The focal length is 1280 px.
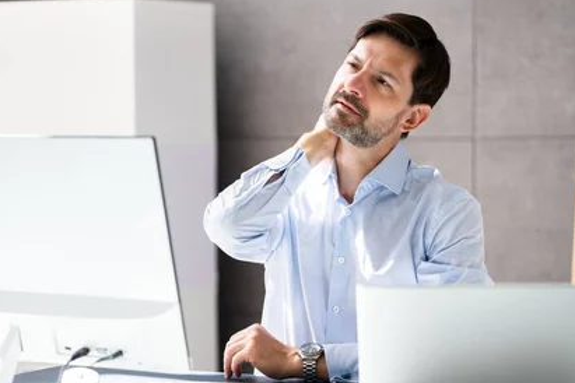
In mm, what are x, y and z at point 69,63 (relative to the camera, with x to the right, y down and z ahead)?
(-829, -486, 4869)

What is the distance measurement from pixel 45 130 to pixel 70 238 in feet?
9.00

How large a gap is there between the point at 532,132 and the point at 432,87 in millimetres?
2025

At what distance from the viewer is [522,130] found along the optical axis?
5018 millimetres

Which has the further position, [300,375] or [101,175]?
[300,375]

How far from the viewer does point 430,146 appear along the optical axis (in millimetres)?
5131

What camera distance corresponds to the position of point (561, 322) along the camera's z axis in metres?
1.98

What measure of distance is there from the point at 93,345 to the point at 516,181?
3.06 m

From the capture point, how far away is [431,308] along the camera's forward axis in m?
1.99

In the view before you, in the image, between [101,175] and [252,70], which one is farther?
[252,70]

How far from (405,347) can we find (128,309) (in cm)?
51

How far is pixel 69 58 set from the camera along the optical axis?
192 inches

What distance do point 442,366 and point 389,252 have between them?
925 mm

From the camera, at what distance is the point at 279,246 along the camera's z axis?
3047 mm

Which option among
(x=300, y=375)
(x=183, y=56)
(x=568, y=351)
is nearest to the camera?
(x=568, y=351)

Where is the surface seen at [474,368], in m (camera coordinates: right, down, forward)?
(0.29, 0.28, 2.00)

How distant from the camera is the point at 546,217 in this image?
501 centimetres

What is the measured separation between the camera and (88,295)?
88.2 inches

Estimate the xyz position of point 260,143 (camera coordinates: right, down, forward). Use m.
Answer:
(-0.11, -0.20, 5.35)

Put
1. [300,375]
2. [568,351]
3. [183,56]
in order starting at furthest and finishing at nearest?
[183,56] > [300,375] > [568,351]

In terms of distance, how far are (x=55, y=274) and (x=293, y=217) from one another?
890mm

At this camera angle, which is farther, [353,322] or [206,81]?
[206,81]

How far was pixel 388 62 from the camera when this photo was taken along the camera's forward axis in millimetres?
2981
